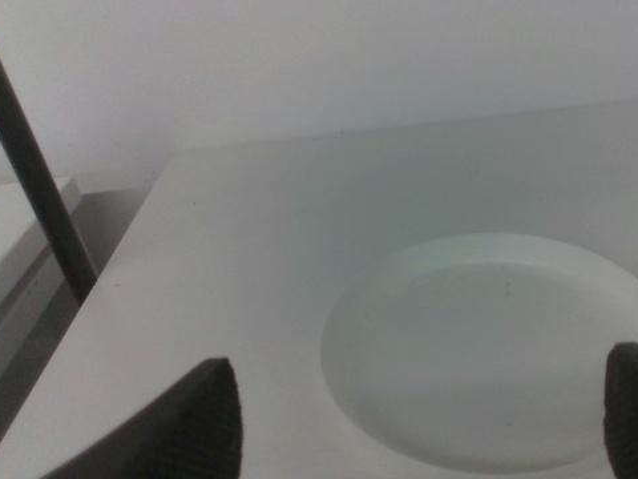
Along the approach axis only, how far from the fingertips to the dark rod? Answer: 26.8 cm
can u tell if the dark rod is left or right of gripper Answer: left
